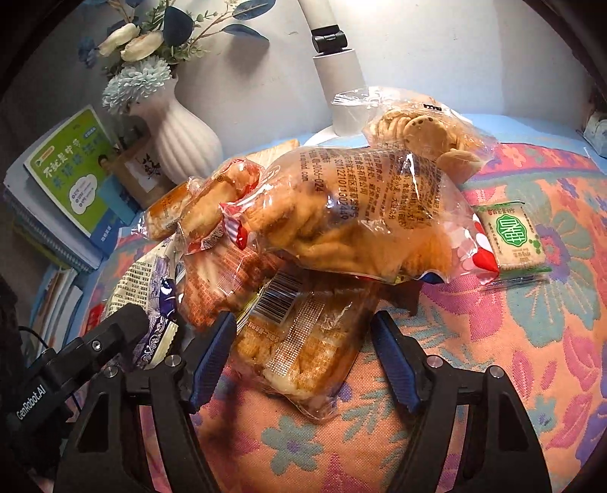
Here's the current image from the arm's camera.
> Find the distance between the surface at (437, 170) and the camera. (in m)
Approximately 0.090 m.
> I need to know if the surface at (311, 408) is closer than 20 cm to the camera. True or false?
True.
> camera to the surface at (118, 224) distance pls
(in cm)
I'd say 34.6 cm.
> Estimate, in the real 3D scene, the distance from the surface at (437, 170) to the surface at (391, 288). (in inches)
About 2.8 in, straight-line.
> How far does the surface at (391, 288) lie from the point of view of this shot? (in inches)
Somewhere near 5.0 in.
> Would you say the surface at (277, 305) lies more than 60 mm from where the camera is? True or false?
True.
